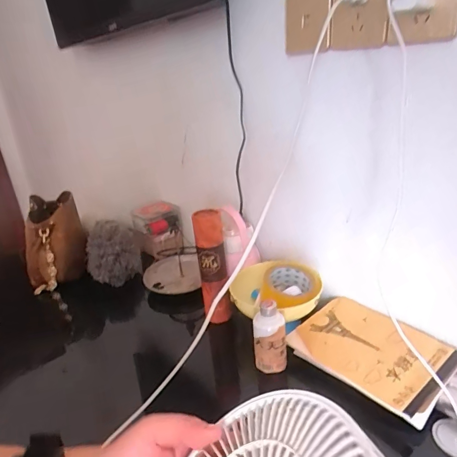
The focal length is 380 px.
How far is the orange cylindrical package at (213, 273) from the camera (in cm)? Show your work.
Endpoints: (204, 209), (221, 323)
Real size ≈ 22.6 cm
Apparent size = sqrt((221 - 204)^2 + (323 - 209)^2) = 115 px
Depth = focal length * real size / apparent size = 380 * 22.6 / 115 = 74.7 cm
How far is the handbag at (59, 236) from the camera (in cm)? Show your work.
Endpoints: (39, 196), (50, 291)
Real size ≈ 26.6 cm
Apparent size = sqrt((50 - 39)^2 + (291 - 196)^2) = 96 px
Depth = focal length * real size / apparent size = 380 * 26.6 / 96 = 105.3 cm
